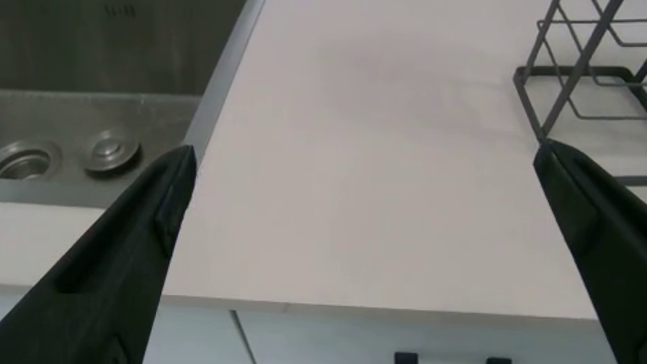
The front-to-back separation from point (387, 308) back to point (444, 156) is 4 in.
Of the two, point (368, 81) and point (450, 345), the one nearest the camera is point (450, 345).
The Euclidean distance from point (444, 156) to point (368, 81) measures 5 in.
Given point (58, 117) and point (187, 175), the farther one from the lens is point (58, 117).
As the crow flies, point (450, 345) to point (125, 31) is 23 in.
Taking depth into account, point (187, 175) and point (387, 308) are 8 in apart.
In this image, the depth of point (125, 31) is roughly 25 in.
